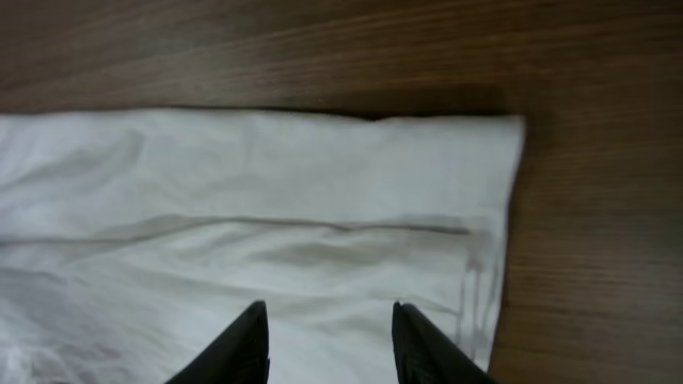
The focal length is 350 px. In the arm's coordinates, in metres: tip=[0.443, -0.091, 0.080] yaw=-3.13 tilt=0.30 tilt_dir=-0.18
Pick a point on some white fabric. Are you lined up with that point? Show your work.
White fabric: pixel (184, 213)
Going straight down, the gripper lands at: (390, 198)
Gap right in the image ≈ -0.133 m
Gap up in the image ≈ -0.029 m
Image right, in the arm's axes = (cos(yaw), sin(yaw)) = (cos(-3.13), sin(-3.13)) = (-1.000, -0.012)
Image up, in the arm's axes = (-sin(yaw), cos(yaw)) = (0.012, -1.000)
Move = gap right × image right + gap up × image up = -0.133 × (-1.000, -0.012) + (-0.029) × (0.012, -1.000) = (0.133, 0.031) m
Target = tip + move = (0.443, -0.091) + (0.133, 0.031) = (0.576, -0.060) m
Length of the move = √(0.133² + 0.031²) = 0.137 m
Lined up (within 0.02 m)? 0.137 ≥ 0.02, so no
